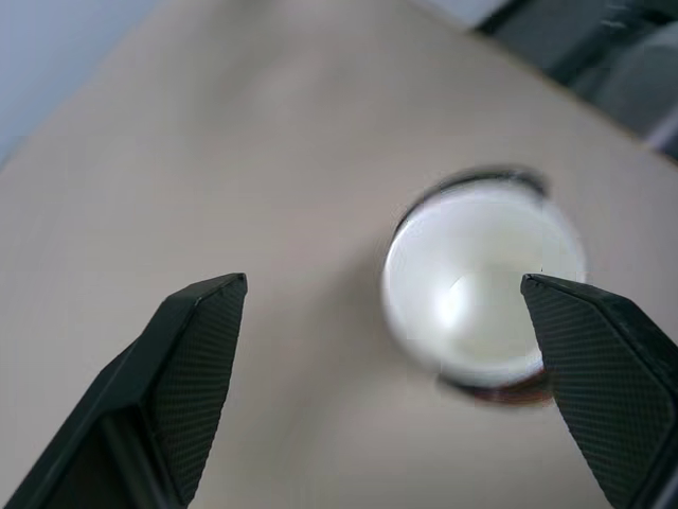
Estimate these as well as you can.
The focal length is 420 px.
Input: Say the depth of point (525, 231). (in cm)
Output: Around 17cm
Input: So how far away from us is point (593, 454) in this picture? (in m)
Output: Around 0.08m
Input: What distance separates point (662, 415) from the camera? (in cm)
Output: Around 6cm
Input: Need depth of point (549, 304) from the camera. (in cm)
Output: Around 9cm
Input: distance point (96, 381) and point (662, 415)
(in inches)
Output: Around 3in
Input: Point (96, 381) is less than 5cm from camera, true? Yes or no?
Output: No
